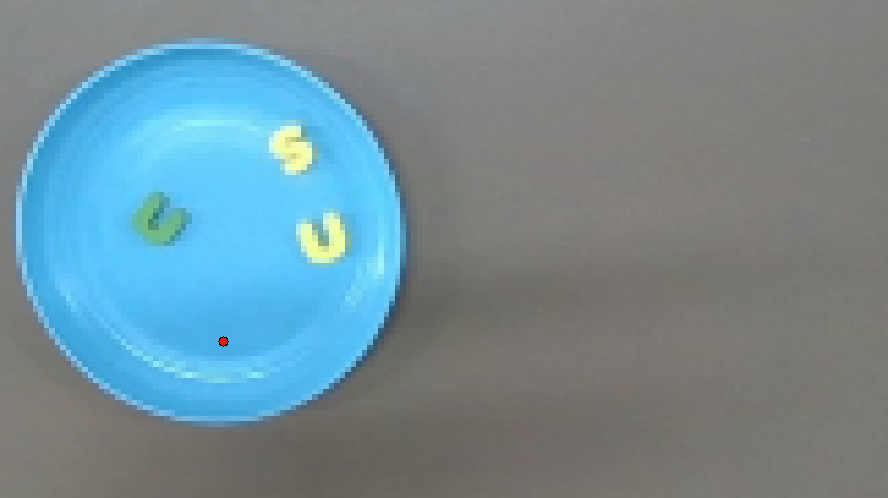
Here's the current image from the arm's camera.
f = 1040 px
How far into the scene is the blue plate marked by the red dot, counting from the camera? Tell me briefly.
Looks like 0.556 m.

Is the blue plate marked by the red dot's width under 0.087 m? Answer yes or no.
No

